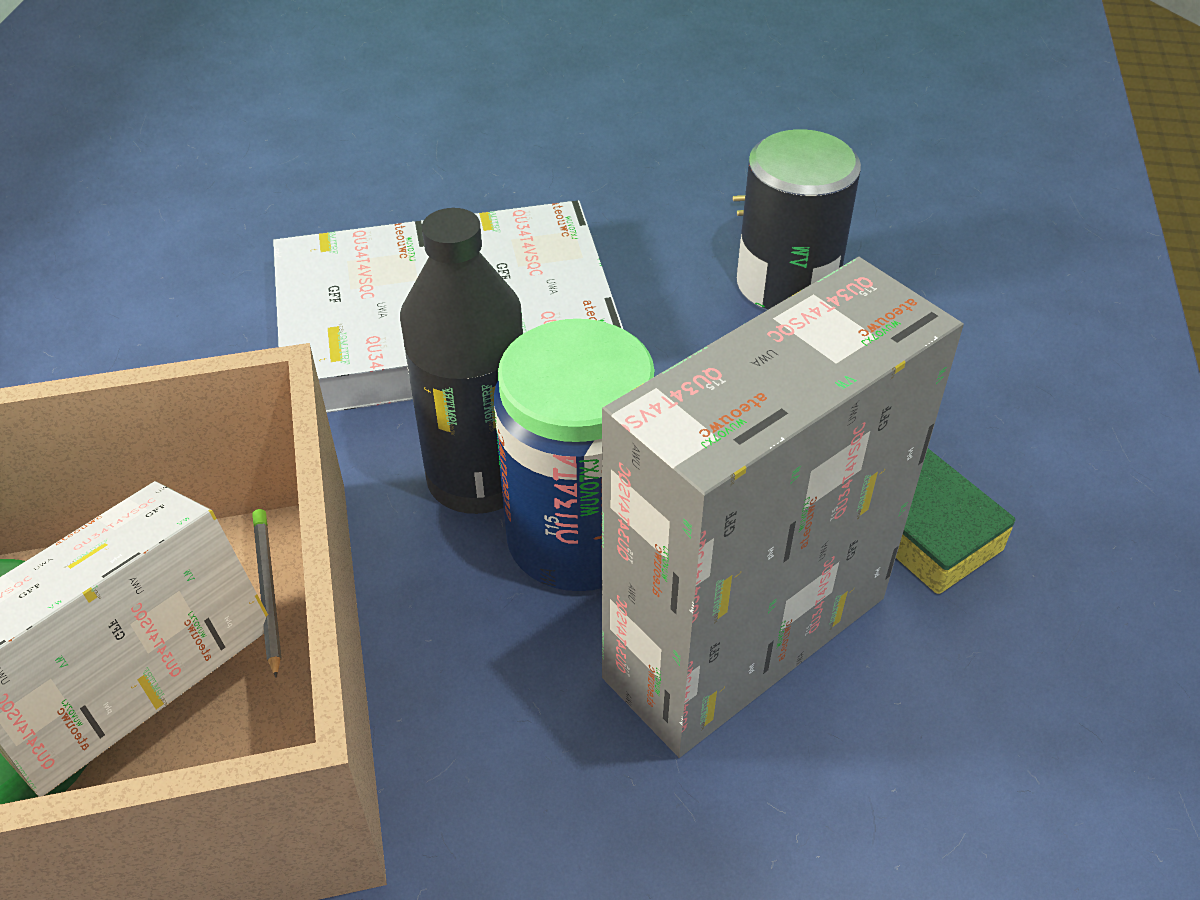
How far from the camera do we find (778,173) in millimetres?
786

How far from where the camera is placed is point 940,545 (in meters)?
0.678

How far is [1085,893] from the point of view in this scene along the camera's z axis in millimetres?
573

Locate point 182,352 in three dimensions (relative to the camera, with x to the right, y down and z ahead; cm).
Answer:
(-28.9, -6.8, 83.2)

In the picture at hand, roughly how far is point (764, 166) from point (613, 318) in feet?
0.462

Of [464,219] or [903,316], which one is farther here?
[464,219]

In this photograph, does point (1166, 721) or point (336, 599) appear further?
point (1166, 721)

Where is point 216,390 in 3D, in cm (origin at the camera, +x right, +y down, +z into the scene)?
(-20.9, -3.2, 65.4)

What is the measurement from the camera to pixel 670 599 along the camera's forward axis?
0.537 meters

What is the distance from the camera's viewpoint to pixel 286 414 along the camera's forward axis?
0.678m

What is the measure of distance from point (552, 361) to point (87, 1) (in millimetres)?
832

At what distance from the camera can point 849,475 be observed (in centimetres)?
55.0

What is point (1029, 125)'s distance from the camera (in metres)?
1.024

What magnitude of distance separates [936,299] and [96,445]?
571 mm

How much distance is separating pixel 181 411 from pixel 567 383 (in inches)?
8.64

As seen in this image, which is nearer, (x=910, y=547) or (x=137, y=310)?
(x=910, y=547)

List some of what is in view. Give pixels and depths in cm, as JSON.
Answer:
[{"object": "can", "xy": [795, 213], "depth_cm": 78.9}, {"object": "box", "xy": [763, 495], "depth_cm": 50.3}]

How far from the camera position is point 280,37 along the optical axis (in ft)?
3.700
